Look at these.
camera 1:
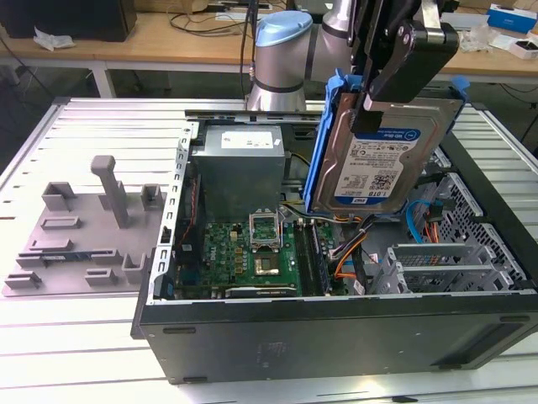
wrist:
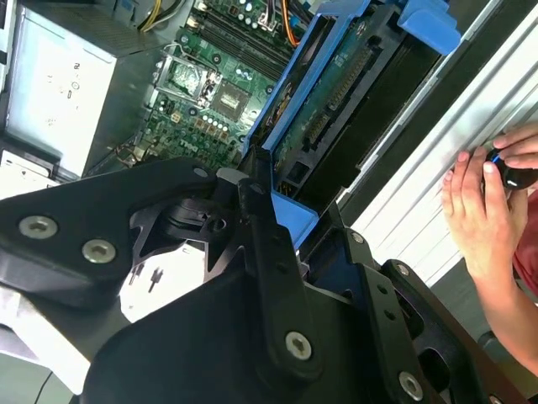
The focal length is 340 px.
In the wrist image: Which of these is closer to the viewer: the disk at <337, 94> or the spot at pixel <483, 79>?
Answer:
the disk at <337, 94>
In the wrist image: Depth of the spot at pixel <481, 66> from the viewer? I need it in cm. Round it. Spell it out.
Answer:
twenty-five centimetres
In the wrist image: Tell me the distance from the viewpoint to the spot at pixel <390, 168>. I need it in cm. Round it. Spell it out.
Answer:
thirty centimetres
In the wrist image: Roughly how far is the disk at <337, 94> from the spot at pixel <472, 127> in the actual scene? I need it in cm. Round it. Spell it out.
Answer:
forty-two centimetres
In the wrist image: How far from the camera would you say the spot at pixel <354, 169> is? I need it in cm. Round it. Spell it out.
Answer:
thirteen centimetres
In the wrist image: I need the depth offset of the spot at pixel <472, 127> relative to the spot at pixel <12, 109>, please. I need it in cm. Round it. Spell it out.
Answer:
fifteen centimetres
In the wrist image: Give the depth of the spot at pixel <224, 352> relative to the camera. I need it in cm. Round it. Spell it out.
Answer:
six centimetres
